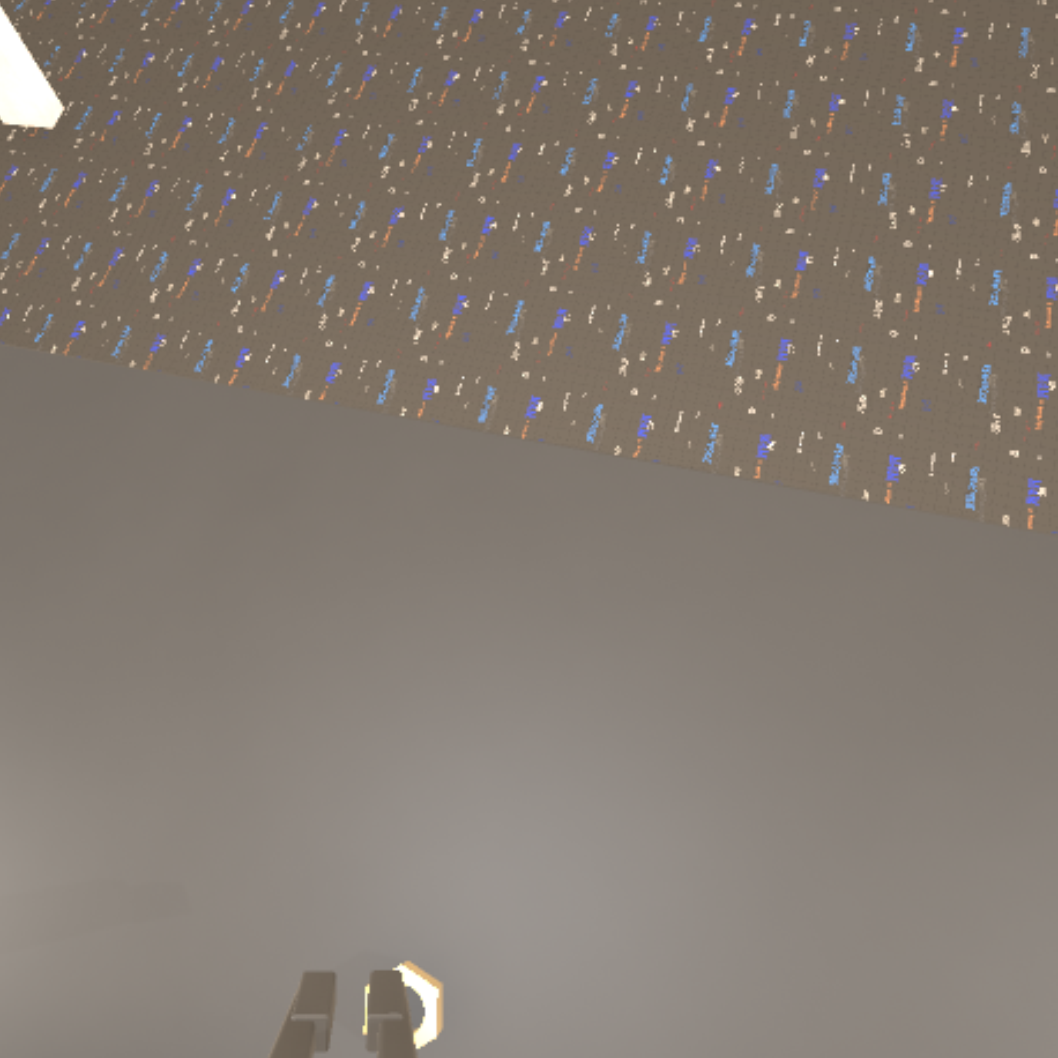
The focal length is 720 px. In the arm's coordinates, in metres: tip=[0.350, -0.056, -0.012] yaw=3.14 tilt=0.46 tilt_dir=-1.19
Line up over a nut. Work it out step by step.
Nut: pixel (430, 999)
Going straight down, the gripper lands at: (403, 956)
Offset right in the image ≈ 0.009 m
Offset up in the image ≈ -0.009 m
Image right, in the arm's axes = (cos(yaw), sin(yaw)) = (cos(3.14), sin(3.14)) = (-1.000, 0.002)
Image up, in the arm's axes = (-sin(yaw), cos(yaw)) = (-0.002, -1.000)
Move = offset right × image right + offset up × image up = 0.009 × (-1.000, 0.002) + (-0.009) × (-0.002, -1.000) = (-0.009, 0.009) m
New position = tip + move = (0.350, -0.056) + (-0.009, 0.009) = (0.341, -0.047) m
Distance to move = √((-0.009)² + 0.009²) = 0.013 m
Lined up before the move (within 0.02 m)? 0.013 < 0.02, so yes
